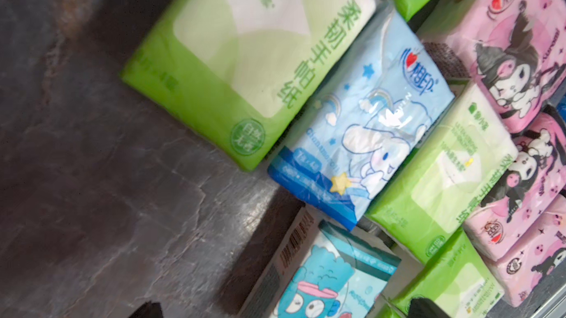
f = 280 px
**Which way in the image would the green packet @ (271, 8) need to slide to cover the light blue packet @ (384, 96), right or left?**
right

**To bring the light blue packet @ (384, 96) toward the green packet @ (271, 8), should the gripper drag it rightward in the image?**
no

**Suppose a half-photo thumbnail must exclude the slim pink case @ (557, 232). Which half, right or left, should it show?**
left

**If a marble started at the slim pink case @ (557, 232) and rolled straight toward the right edge of the photo, would it cross the photo's centre line?**
no

